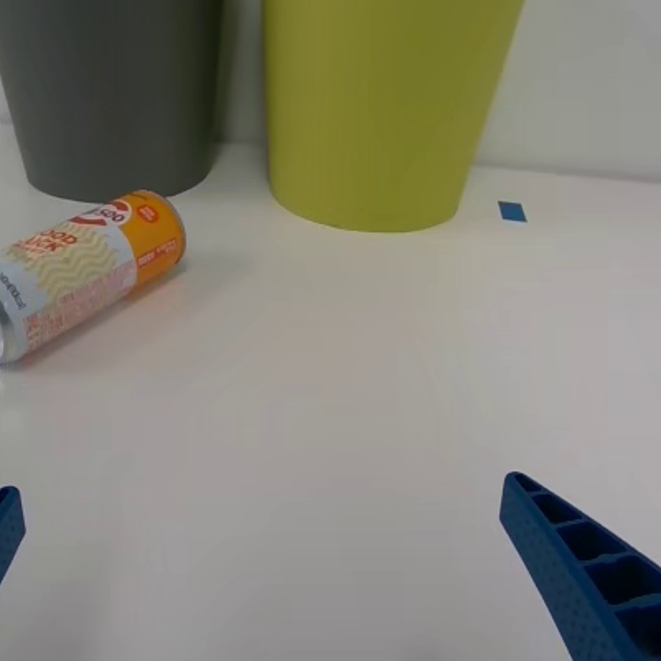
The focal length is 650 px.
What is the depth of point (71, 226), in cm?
35.4
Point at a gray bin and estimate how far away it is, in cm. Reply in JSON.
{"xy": [101, 7], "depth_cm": 42.7}
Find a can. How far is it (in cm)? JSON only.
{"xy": [17, 300], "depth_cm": 30.8}
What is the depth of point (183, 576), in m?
0.236
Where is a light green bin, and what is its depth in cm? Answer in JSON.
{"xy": [388, 25], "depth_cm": 40.2}
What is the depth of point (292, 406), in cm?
31.7
